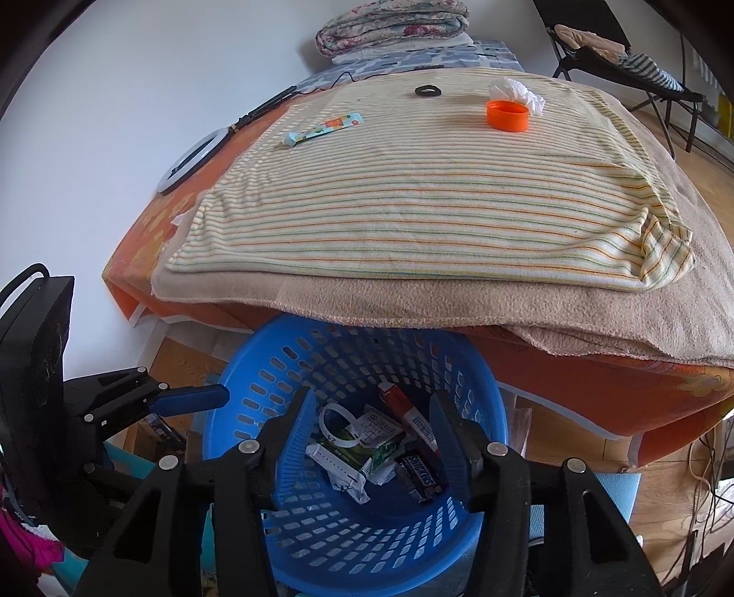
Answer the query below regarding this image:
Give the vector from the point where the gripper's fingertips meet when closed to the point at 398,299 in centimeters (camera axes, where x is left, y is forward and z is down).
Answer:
(-1.6, 2.9, -4.8)

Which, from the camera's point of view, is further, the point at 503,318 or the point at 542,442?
the point at 542,442

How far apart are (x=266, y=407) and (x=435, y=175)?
278mm

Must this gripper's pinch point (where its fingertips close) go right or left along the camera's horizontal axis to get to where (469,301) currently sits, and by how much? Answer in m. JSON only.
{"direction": "right", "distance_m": 0.051}

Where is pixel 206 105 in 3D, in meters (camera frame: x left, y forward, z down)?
(0.574, 0.656, -0.755)

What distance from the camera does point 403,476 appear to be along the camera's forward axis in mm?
346

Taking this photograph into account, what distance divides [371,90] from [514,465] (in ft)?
1.70

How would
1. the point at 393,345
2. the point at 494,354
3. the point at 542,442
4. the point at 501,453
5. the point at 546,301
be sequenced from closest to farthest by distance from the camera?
the point at 501,453, the point at 546,301, the point at 494,354, the point at 393,345, the point at 542,442

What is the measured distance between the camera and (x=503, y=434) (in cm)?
15.0

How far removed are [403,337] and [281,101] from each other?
2.459ft

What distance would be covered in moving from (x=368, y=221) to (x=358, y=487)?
0.932ft

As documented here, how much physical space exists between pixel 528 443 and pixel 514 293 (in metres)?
0.32

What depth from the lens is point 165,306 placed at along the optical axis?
457 millimetres

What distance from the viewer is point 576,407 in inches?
8.64

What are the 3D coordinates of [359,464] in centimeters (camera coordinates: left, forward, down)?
(1.2, 33.4, 18.9)

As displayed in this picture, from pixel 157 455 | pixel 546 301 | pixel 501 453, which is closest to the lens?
pixel 501 453

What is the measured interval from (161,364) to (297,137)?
0.76 m

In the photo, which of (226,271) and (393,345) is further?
(393,345)

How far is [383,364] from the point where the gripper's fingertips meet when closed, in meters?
0.21

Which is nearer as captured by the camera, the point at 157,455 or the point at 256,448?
the point at 256,448

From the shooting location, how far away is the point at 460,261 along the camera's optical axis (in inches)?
5.92

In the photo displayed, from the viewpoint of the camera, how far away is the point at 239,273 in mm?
210

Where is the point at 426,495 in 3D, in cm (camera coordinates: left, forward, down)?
(-8.0, 32.9, 24.2)

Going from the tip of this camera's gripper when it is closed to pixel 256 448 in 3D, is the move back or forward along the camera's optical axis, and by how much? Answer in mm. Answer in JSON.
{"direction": "back", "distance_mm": 53}

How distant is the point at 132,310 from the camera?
1.988 feet

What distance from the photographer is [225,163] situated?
1.426 feet

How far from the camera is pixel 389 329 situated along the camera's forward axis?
0.26 meters
